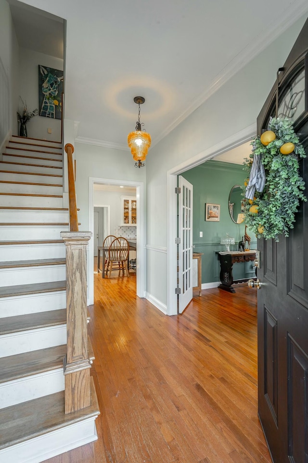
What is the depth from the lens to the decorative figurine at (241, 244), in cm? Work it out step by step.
Edge pixels: (242, 236), (242, 251)
Real size parallel to the image plane ≈ 32.2 cm
Apparent size = 251 - 236 = 15 px
Focal length ≈ 210 px
Distance from the camera = focal length × real size / apparent size = 210 × 32.2 / 15 = 450.8 cm
